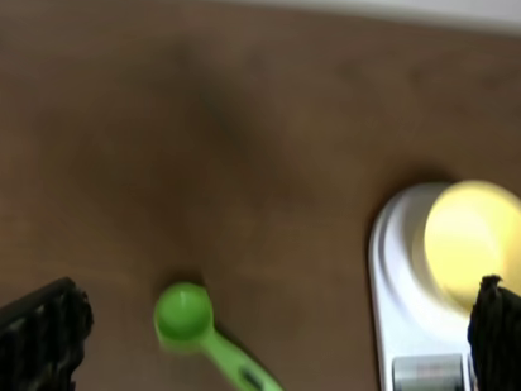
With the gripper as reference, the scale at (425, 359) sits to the right.
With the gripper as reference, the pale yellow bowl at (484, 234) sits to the right.
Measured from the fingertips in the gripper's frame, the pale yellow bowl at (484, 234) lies 19 cm right, 16 cm down and 25 cm forward.
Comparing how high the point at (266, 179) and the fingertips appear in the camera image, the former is higher.
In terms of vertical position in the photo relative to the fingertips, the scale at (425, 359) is further down.
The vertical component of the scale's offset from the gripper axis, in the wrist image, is 24 cm down.
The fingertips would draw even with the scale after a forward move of 17 cm.
